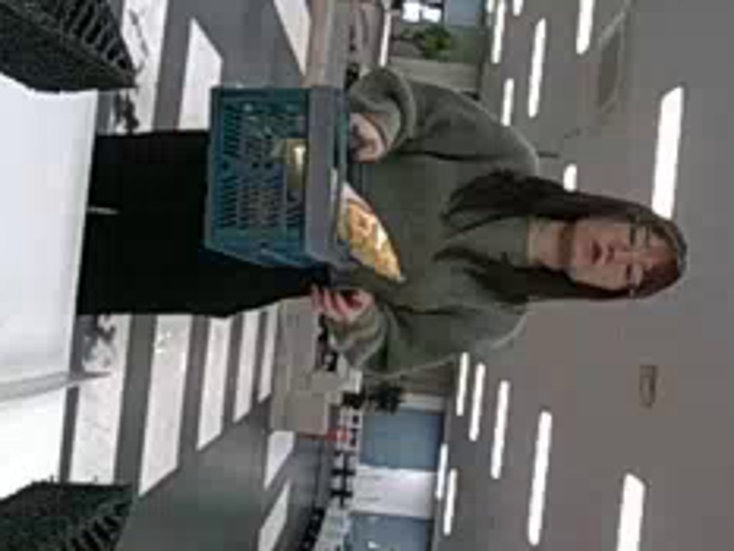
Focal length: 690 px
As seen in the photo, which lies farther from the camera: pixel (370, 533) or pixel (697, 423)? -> Pixel (370, 533), by depth.
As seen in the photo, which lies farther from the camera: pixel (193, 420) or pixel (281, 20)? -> Pixel (281, 20), by depth.
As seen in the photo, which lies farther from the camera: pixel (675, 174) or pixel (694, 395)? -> Pixel (675, 174), by depth.
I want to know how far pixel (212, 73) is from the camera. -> Pixel (212, 73) sits about 3.61 m away.
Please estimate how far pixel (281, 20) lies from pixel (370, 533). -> About 11.22 m, straight-line.
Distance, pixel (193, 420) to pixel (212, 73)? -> Straight line: 1.95 m.
